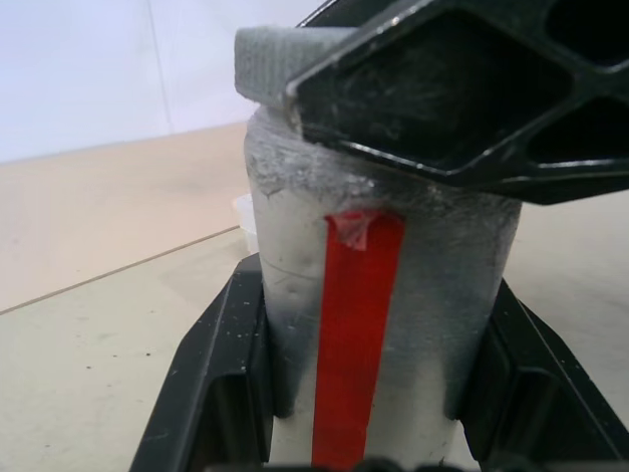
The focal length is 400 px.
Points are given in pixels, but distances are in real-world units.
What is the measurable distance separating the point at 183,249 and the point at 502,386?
0.253m

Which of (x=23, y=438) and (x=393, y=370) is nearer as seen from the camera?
(x=393, y=370)

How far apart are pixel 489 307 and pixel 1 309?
247 millimetres

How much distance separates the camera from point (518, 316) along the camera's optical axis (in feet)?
0.223

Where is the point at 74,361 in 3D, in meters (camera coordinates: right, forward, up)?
(-0.107, 0.174, -0.056)

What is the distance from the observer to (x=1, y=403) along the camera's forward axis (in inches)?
6.01

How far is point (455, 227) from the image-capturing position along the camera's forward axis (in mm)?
54

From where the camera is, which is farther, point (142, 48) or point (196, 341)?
point (142, 48)

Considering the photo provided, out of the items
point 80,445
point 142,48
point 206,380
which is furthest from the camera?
point 142,48

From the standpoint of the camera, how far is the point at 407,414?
2.65 inches

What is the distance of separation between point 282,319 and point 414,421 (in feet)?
0.097

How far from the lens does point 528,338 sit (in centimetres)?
6.3

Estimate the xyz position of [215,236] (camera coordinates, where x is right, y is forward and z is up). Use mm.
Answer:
(-75, 300, 0)

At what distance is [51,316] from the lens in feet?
0.678

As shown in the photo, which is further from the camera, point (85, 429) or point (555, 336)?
point (85, 429)

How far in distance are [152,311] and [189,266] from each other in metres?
0.052

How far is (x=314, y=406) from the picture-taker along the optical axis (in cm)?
6.9

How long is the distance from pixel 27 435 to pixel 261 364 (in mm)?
129

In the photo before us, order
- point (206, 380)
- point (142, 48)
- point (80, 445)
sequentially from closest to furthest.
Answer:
point (206, 380) < point (80, 445) < point (142, 48)

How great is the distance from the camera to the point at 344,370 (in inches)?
2.38

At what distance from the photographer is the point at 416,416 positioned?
0.068 metres

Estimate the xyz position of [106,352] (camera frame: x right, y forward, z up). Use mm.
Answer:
(-95, 180, -54)

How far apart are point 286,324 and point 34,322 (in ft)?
0.648
